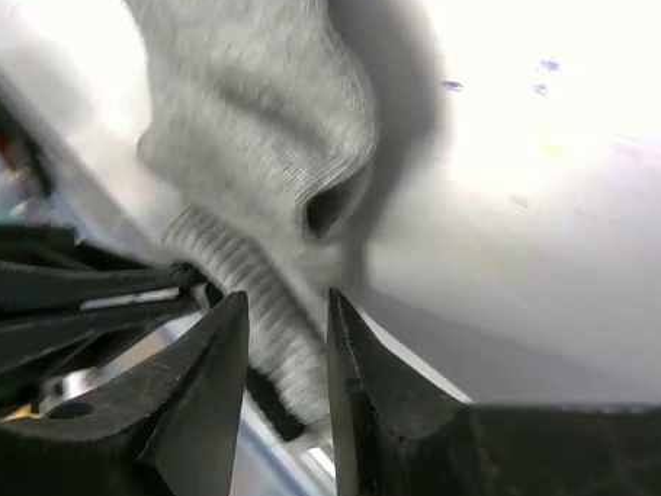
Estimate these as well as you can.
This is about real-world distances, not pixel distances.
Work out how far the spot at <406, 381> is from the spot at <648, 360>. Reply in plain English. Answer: The 3D distance between the spot at <406, 381> and the spot at <648, 360> comes to 3.9 centimeters.
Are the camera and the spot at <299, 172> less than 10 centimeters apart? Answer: No
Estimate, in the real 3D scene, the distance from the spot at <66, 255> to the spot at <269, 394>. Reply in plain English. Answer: The vector from the spot at <66, 255> to the spot at <269, 394> has a length of 10.2 centimeters.
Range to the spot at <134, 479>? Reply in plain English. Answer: The spot at <134, 479> lies at roughly 5.6 centimeters from the camera.
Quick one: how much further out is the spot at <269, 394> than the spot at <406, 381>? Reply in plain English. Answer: The additional distance from the camera to the spot at <269, 394>, beyond the spot at <406, 381>, is 8.6 centimeters.
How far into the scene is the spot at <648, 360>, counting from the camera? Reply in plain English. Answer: The estimated depth of the spot at <648, 360> from the camera is 9.3 centimeters.
